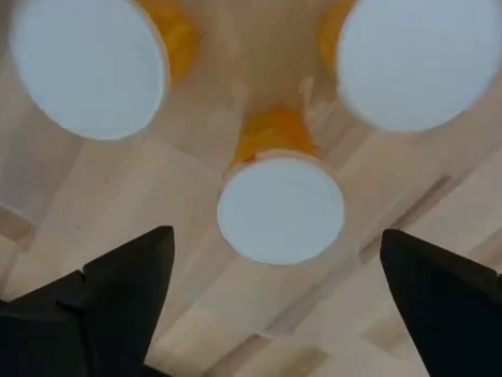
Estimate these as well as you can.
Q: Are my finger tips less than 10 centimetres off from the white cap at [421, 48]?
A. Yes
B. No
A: A.
